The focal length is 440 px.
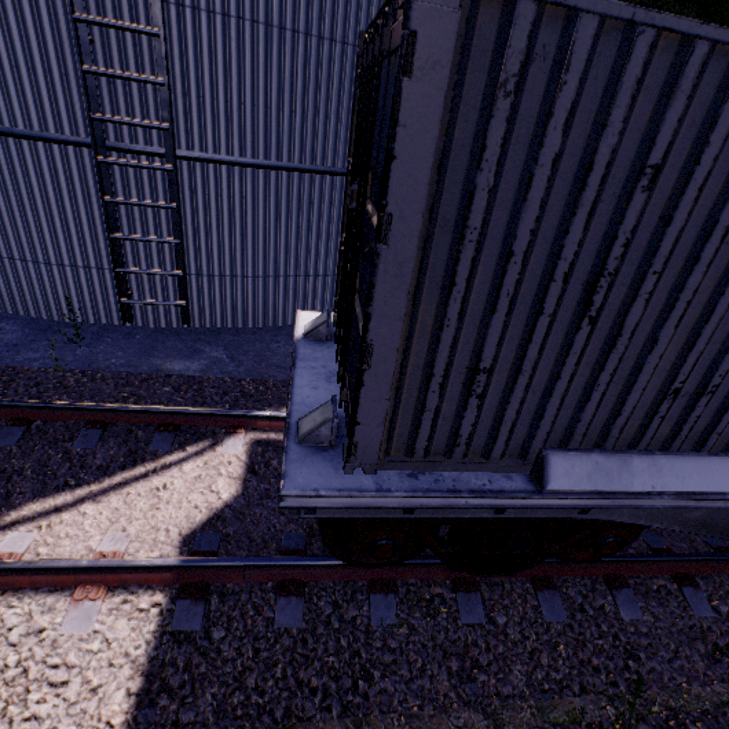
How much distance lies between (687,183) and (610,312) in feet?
2.46

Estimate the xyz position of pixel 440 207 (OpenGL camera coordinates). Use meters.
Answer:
(0.39, 0.79, -2.22)

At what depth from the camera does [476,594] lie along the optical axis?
383 cm

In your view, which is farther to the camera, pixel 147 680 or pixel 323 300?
pixel 323 300

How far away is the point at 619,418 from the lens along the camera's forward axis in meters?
2.99

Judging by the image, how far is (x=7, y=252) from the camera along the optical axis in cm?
713

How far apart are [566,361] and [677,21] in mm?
1677

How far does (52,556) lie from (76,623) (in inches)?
28.2

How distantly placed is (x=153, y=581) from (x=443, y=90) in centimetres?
398

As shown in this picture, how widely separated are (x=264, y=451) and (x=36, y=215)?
17.0 ft

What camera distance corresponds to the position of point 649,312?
262cm

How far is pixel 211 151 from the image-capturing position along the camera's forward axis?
266 inches

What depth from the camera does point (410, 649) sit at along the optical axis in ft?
11.3

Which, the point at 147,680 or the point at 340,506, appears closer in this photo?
the point at 340,506

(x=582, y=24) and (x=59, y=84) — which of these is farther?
(x=59, y=84)

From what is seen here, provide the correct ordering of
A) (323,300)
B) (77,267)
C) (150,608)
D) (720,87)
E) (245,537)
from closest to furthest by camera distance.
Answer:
1. (720,87)
2. (150,608)
3. (245,537)
4. (77,267)
5. (323,300)

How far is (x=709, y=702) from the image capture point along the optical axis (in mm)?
3410

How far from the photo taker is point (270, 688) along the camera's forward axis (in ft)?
10.3

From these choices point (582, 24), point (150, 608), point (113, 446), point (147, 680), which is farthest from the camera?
point (113, 446)

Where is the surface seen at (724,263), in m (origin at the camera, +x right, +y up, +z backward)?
(2.11, 0.59, -2.50)

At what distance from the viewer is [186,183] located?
6.89 m

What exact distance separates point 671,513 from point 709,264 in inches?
83.7

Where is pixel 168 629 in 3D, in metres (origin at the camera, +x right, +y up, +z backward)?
(-1.49, -2.03, -3.38)
